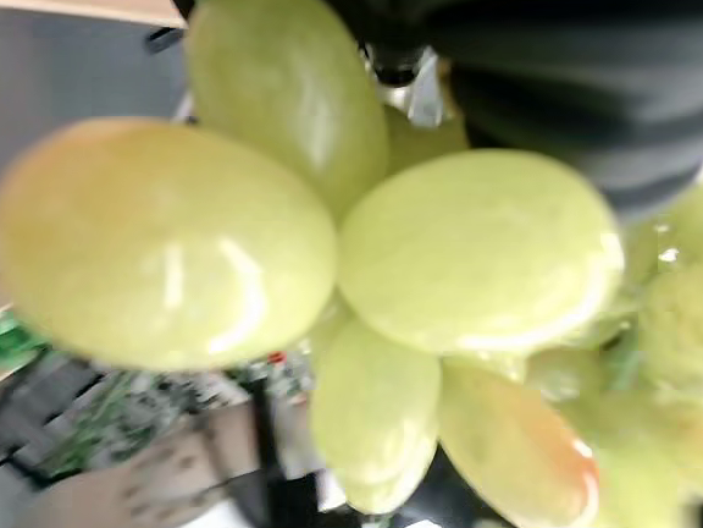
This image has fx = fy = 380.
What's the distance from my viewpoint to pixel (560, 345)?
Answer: 10.7 cm
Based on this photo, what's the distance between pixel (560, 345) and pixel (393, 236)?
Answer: 7.4 cm
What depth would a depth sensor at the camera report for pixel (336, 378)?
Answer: 8.4 cm
